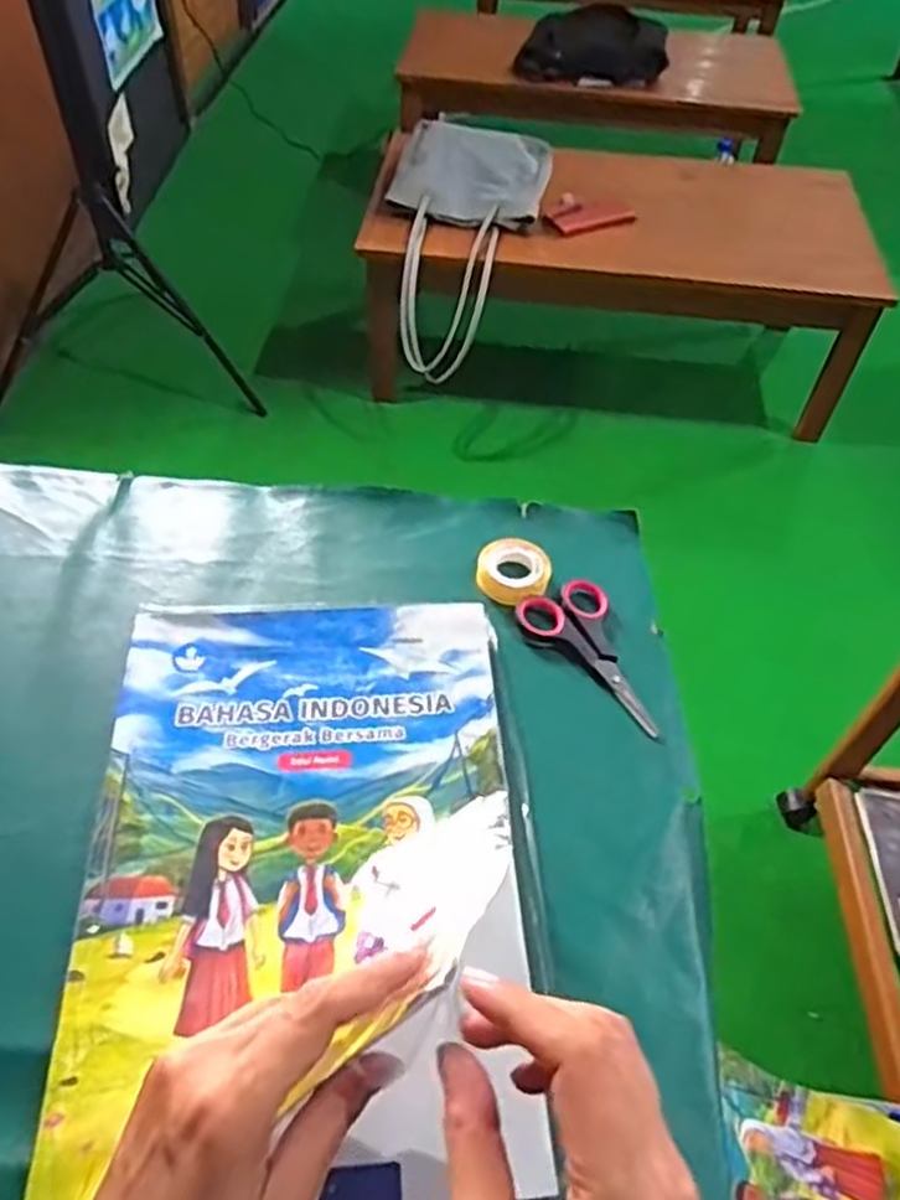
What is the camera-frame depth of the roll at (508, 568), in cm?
54.8
